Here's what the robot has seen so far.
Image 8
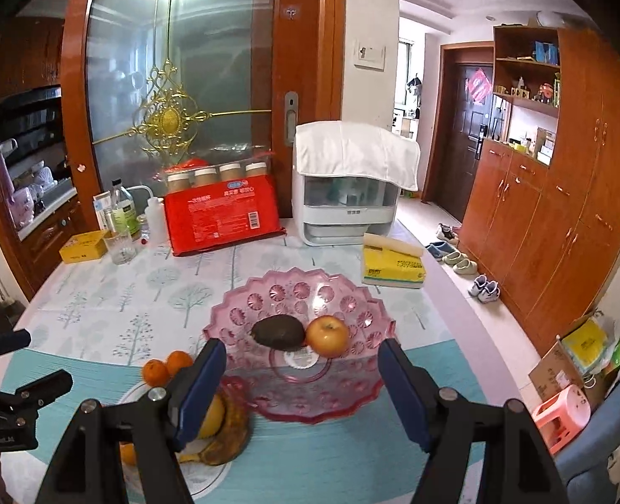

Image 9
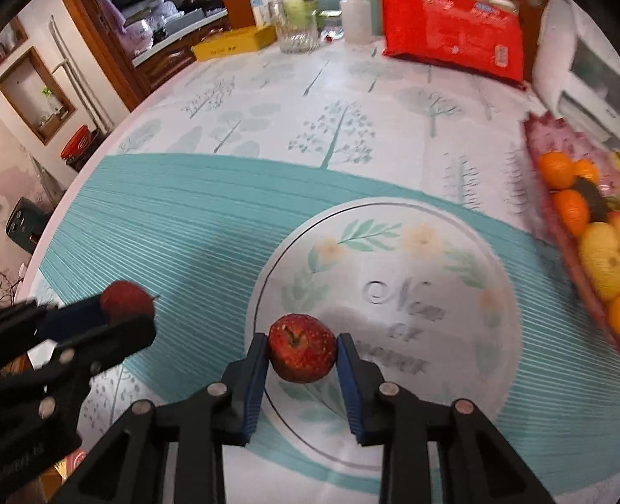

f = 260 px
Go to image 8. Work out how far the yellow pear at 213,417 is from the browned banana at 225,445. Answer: 3.9 centimetres
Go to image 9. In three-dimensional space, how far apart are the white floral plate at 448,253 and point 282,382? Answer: 15.0 centimetres
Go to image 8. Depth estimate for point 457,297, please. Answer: 51.3 centimetres
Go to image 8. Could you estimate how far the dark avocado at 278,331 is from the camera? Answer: 36.2 centimetres
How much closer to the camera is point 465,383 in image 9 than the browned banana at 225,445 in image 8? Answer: 9.9 centimetres
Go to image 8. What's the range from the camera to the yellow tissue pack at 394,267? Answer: 51.0 centimetres
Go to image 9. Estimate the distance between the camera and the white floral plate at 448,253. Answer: 17.5 centimetres
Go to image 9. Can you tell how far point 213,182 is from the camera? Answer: 23.7 centimetres
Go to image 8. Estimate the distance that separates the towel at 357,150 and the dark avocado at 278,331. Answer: 40.2 centimetres
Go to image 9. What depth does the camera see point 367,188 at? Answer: 20.9 centimetres
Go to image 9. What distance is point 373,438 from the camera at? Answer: 6.1 centimetres
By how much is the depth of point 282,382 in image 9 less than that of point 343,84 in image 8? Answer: 44.7 centimetres
